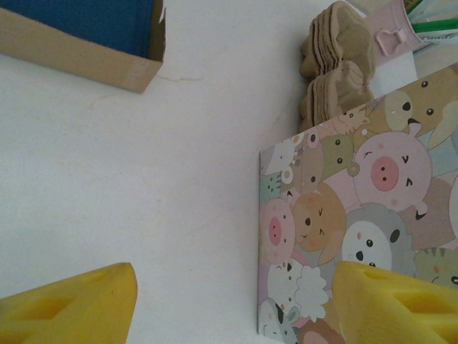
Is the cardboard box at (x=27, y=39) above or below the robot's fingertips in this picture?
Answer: above
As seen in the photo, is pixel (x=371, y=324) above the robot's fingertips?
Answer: no
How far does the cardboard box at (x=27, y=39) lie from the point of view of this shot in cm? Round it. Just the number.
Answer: 20
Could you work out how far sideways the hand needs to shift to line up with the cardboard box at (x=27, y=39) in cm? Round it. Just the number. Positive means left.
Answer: 15
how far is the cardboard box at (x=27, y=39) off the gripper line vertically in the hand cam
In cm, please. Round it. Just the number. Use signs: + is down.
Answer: -7
